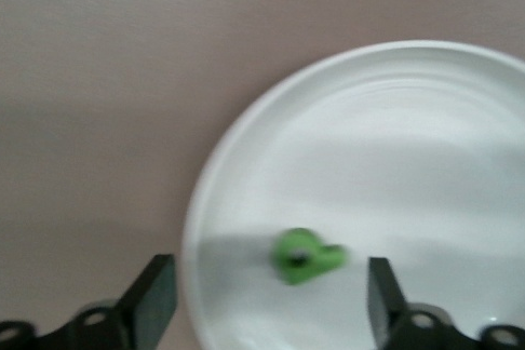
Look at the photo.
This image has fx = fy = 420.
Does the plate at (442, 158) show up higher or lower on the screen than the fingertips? Higher.
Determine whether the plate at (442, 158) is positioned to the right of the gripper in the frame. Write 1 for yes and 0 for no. 1
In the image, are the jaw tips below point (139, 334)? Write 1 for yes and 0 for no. 0.
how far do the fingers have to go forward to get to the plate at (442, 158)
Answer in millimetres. About 36 mm.
